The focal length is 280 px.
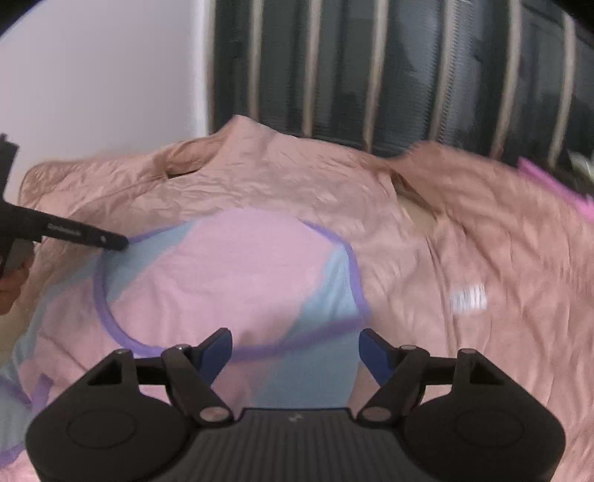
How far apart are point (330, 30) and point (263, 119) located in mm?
270

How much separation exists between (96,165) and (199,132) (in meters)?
0.377

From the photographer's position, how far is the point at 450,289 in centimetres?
23.9

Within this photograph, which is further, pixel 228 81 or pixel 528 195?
pixel 228 81

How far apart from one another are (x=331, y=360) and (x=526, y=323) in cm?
21.8

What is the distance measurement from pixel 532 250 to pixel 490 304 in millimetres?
110

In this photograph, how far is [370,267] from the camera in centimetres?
27.4

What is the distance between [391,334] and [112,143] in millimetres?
687

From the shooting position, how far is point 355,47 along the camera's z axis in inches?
17.06

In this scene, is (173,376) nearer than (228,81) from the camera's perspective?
Yes

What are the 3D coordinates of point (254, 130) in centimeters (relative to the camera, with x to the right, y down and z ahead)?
(-9.3, -28.2, 51.7)

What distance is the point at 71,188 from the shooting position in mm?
407

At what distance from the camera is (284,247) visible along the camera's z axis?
0.297 metres

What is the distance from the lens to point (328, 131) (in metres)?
0.567

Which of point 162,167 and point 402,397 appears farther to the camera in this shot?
point 162,167

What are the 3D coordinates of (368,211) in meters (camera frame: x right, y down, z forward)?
(0.097, -0.079, 0.377)

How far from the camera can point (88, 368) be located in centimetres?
15.7

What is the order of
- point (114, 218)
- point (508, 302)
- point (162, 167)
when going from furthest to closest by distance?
point (162, 167)
point (114, 218)
point (508, 302)

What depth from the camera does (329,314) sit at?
0.219 metres

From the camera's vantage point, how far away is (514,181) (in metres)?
0.251

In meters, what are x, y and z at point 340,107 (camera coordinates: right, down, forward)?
(0.089, -0.347, 0.524)

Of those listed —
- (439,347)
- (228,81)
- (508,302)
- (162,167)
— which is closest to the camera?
(439,347)

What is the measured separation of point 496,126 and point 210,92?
653mm
